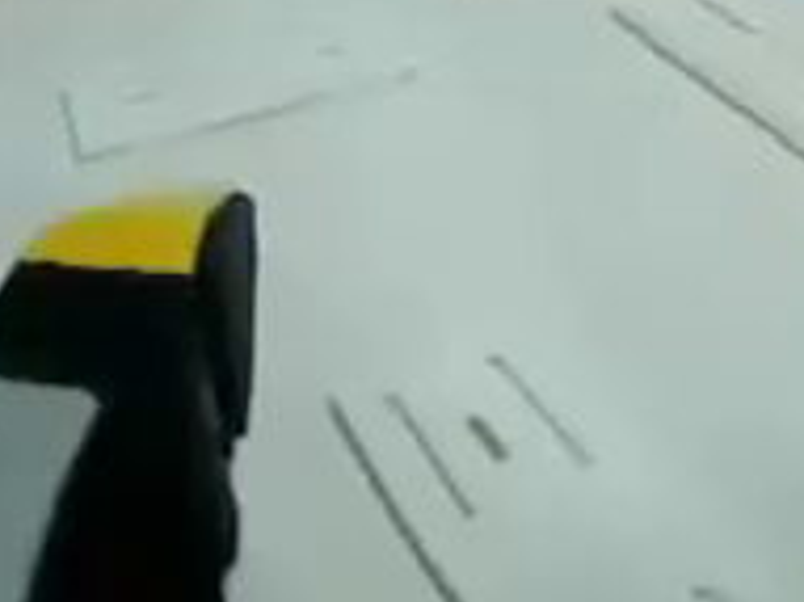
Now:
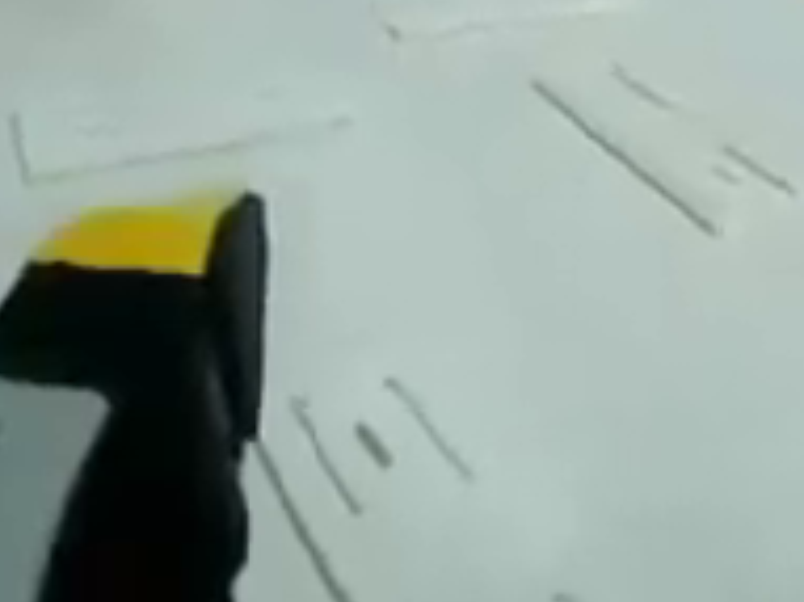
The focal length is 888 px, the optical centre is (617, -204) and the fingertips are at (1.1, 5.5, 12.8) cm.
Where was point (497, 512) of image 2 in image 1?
[620, 500]
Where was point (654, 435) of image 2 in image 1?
[781, 401]
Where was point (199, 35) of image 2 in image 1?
out of view
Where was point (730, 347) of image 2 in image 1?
out of view
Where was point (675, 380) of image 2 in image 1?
[796, 337]
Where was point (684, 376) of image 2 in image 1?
out of view
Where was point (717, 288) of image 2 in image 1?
out of view
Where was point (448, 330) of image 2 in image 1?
[537, 297]
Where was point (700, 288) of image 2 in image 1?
out of view
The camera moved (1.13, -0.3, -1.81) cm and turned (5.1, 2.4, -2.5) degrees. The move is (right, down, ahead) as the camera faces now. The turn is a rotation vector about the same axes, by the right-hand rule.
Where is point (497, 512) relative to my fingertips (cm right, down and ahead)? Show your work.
In image 1: (620, 500)
Lens distortion: too large to triangulate
Depth ≈ 11.9 cm
Right of the camera ≈ -2.1 cm
Down from the camera ≈ 12.8 cm
From the fingertips = (right, down, depth) − fingertips = (-2.1, 12.8, 11.9) − (1.1, 5.5, 12.8) = (-3.2, 7.3, -0.9) cm
Between the fingers? no
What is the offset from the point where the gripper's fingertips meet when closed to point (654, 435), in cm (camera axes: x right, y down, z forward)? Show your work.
In image 1: (781, 401)
Lens distortion: too large to triangulate
Depth ≈ 14.2 cm
Right of the camera ≈ 0.7 cm
Down from the camera ≈ 12.6 cm
From the fingertips = (right, down, depth) − fingertips = (0.7, 12.6, 14.2) − (1.1, 5.5, 12.8) = (-0.4, 7.1, 1.4) cm
Between the fingers? no
